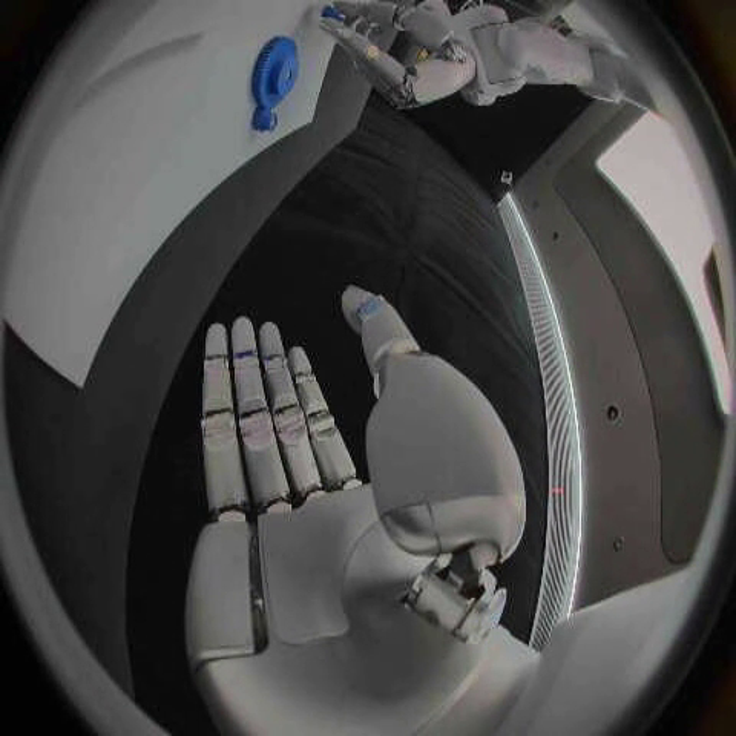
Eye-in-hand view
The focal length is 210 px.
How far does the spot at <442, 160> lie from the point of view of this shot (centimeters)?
183.4 centimeters
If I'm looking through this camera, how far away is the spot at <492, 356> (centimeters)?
108.9 centimeters
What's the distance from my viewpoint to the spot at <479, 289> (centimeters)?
123.3 centimeters
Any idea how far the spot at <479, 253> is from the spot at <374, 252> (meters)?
1.089 meters
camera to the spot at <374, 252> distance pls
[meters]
0.878 meters
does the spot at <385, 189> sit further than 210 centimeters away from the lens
no
